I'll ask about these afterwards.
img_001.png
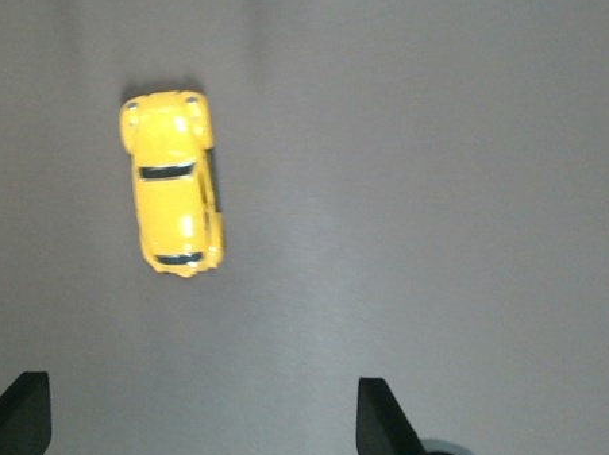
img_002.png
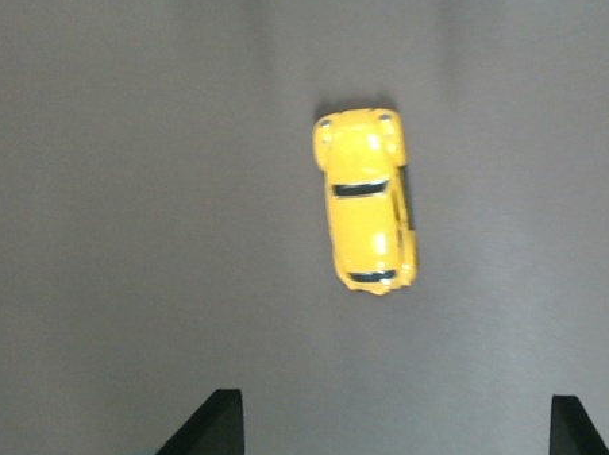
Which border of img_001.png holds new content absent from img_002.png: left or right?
right
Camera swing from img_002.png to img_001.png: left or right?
right
